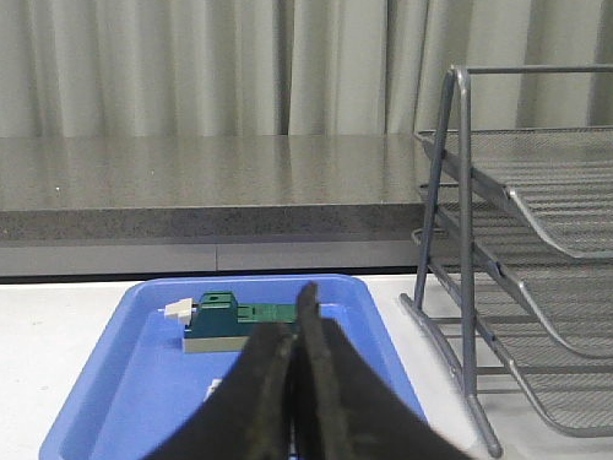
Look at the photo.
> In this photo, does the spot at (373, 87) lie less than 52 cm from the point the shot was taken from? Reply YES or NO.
NO.
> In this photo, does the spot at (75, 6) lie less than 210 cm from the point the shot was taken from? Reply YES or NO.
YES.
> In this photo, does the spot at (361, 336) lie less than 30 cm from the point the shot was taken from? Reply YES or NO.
NO.
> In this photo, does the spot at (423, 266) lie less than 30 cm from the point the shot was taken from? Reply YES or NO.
NO.
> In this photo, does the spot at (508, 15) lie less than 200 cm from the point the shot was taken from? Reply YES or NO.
YES.
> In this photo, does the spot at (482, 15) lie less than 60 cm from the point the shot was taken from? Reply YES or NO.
NO.
